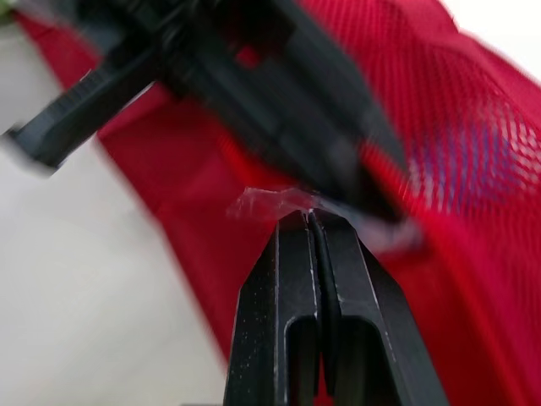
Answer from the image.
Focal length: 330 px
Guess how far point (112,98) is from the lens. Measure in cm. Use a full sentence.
In camera coordinates, point (112,98) has a depth of 9.2cm.
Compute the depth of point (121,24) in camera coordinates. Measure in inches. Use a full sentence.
Point (121,24) appears at a camera distance of 3.2in.
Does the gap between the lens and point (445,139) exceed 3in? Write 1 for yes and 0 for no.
1
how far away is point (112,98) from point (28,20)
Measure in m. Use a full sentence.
The real-world distance between point (28,20) and point (112,98) is approximately 0.128m.
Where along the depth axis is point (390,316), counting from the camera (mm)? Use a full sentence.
The camera sees point (390,316) at a depth of 57mm.
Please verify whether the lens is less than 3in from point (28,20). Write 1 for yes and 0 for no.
0
